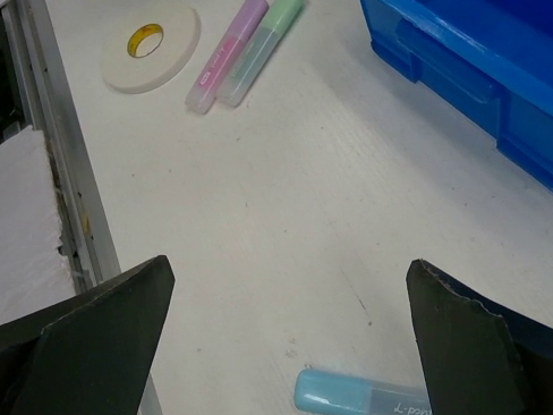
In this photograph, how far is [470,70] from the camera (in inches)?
9.43

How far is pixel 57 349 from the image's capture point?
0.085m

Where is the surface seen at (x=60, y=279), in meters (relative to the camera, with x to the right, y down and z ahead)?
(-0.180, 0.060, 0.381)

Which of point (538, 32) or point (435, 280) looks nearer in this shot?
point (435, 280)

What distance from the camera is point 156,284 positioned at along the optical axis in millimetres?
140

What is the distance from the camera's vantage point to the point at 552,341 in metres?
0.078

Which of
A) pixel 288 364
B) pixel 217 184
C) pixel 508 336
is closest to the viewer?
pixel 508 336

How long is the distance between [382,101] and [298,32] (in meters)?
0.112

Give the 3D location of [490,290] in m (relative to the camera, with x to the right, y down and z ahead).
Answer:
(0.127, 0.050, 0.254)

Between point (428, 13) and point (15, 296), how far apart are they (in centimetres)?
39.2

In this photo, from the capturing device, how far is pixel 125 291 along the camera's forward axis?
117mm

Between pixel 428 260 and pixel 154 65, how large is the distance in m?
0.314

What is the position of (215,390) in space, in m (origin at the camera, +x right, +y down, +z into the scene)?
(-0.040, 0.122, 0.295)

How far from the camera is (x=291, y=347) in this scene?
0.939 ft

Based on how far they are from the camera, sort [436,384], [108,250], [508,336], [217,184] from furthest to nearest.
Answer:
1. [108,250]
2. [217,184]
3. [436,384]
4. [508,336]

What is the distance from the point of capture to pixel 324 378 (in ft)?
0.845

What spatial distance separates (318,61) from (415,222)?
0.542 ft

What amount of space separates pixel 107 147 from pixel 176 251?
14.2 centimetres

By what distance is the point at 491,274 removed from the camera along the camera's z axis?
25.7 centimetres

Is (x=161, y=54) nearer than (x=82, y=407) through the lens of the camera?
No

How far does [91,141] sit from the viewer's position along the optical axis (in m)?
0.439

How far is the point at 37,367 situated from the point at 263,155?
0.937 ft

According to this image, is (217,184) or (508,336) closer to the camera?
(508,336)
